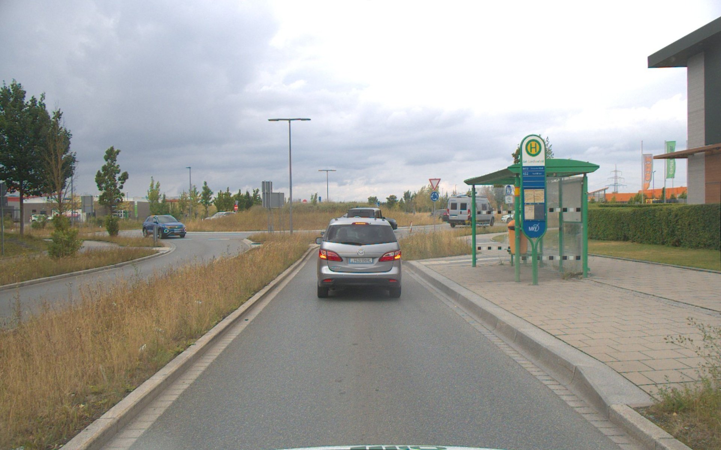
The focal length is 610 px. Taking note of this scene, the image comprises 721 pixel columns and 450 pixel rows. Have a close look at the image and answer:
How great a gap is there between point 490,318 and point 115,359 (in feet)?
18.1

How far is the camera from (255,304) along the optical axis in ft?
35.7

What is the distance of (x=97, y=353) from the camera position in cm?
619

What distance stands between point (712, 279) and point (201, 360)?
1002 cm

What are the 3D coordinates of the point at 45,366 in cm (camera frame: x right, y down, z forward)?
(-264, 114, 498)

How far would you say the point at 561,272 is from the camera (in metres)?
14.5

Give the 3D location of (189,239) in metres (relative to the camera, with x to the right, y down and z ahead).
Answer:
(-12.07, 1.16, 41.25)

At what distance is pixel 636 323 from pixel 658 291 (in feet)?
9.99

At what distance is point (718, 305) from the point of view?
8768mm

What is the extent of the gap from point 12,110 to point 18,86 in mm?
2613

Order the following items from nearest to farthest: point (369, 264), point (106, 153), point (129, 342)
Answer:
1. point (129, 342)
2. point (369, 264)
3. point (106, 153)

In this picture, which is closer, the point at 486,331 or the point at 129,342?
the point at 129,342

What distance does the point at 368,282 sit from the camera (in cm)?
1168

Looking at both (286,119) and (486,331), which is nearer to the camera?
(486,331)

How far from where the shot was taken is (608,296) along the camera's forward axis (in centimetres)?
1020

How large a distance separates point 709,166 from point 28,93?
36.2 metres

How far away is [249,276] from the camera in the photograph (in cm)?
1314

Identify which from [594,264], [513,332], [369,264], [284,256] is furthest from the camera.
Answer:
[284,256]

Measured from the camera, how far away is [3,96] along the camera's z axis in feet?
108

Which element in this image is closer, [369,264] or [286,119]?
[369,264]

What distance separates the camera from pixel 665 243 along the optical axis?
2227 centimetres

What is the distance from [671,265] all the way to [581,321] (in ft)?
26.3

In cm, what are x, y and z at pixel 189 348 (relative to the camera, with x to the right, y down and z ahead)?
(-198, 136, 679)
